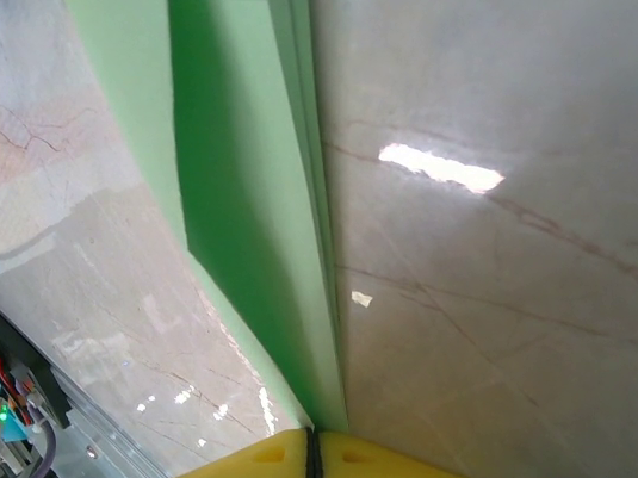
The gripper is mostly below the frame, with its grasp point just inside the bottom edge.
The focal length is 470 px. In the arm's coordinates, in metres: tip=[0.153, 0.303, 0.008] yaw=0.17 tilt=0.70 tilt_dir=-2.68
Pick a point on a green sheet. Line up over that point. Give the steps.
Green sheet: at (211, 94)
Spot straight below the gripper: (322, 446)
Error right in the image ≈ -0.014 m
Error up in the image ≈ 0.067 m
Image right, in the arm's axes = (cos(yaw), sin(yaw)) = (cos(0.17), sin(0.17)) = (0.986, 0.169)
Image up, in the arm's axes = (-sin(yaw), cos(yaw)) = (-0.169, 0.986)
Move = error right × image right + error up × image up = -0.014 × (0.986, 0.169) + 0.067 × (-0.169, 0.986) = (-0.025, 0.064) m
New position = tip + move = (0.153, 0.303) + (-0.025, 0.064) = (0.128, 0.367) m
Length of the move = √((-0.025)² + 0.064²) = 0.069 m
Lined up before moving (within 0.02 m)? 0.069 ≥ 0.02, so no
